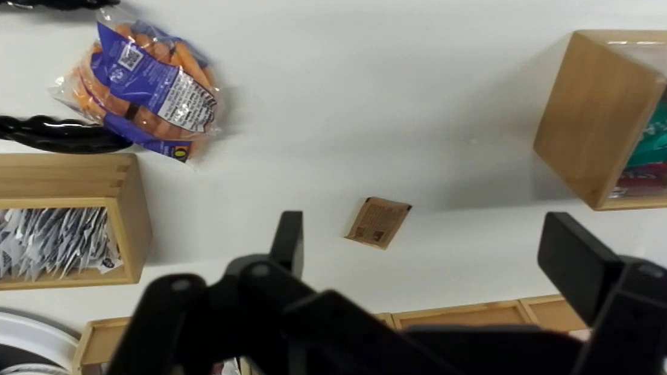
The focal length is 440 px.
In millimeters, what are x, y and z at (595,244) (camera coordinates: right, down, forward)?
(79, 17, 133)

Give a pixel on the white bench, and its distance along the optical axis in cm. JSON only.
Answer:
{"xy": [334, 45], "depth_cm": 33.1}

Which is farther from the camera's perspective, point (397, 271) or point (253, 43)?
point (397, 271)

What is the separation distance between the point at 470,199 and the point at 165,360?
0.394 metres

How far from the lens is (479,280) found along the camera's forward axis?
516mm

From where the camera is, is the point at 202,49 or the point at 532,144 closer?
the point at 202,49

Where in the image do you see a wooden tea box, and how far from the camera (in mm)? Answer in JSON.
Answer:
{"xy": [599, 118], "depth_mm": 332}

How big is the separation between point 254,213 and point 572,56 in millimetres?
301

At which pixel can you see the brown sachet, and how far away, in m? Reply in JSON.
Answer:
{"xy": [378, 223], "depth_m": 0.441}

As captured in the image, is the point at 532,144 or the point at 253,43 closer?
the point at 253,43

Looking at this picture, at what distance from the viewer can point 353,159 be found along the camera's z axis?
1.292ft

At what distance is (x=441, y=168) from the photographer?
0.413 metres

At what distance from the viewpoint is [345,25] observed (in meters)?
0.323

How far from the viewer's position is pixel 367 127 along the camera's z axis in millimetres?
377

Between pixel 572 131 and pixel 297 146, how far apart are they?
228mm

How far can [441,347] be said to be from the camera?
0.089m

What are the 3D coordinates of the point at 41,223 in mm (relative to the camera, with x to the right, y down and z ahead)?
(-209, 26, 319)

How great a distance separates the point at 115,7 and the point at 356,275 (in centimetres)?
33.4

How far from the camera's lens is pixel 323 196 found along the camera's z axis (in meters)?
0.414

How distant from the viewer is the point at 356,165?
15.66 inches
